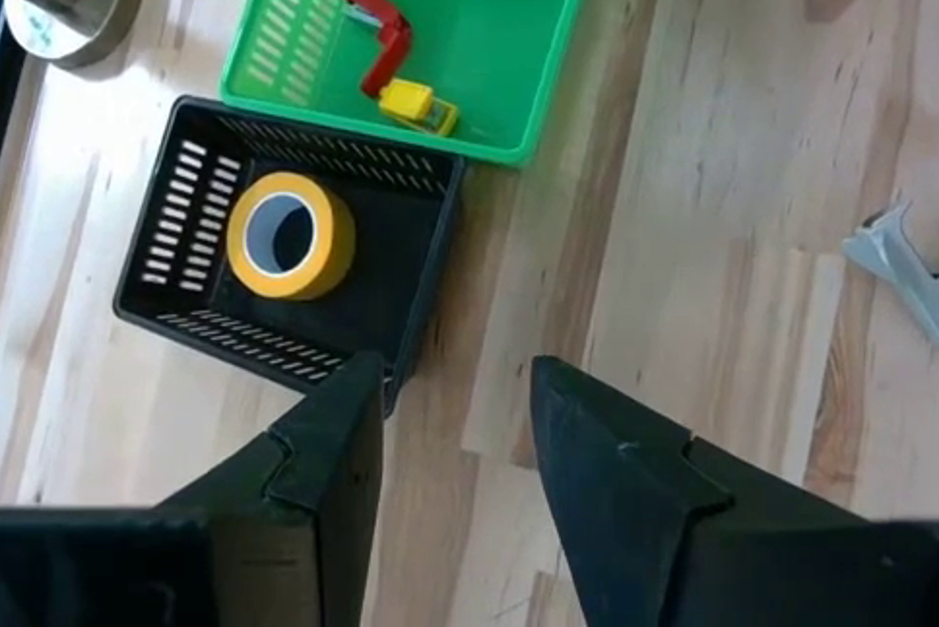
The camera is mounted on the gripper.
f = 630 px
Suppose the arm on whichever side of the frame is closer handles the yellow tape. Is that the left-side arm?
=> yes
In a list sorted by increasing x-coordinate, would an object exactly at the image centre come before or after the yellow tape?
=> after
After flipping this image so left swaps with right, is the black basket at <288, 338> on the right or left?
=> right
